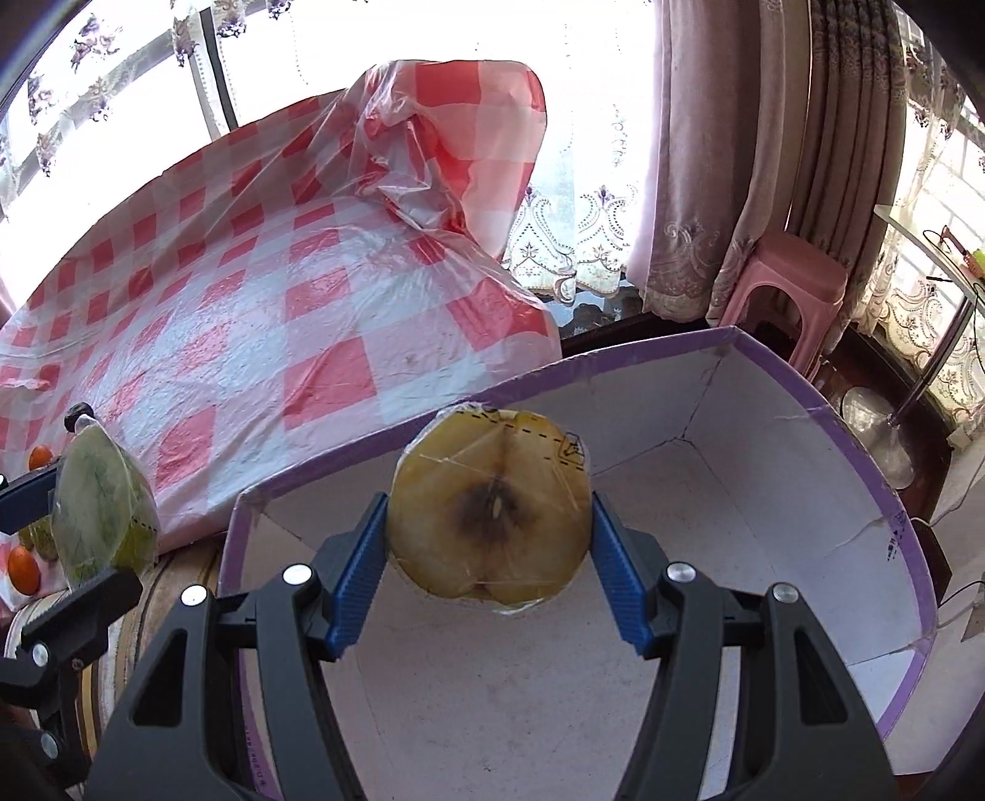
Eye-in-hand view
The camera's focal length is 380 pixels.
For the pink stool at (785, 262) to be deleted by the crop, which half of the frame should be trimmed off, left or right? right
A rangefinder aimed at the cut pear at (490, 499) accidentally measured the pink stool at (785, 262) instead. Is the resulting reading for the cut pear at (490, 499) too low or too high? too high
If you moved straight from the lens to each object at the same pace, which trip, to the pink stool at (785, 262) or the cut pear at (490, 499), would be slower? the pink stool
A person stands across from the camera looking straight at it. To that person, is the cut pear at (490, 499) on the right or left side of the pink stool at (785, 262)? right
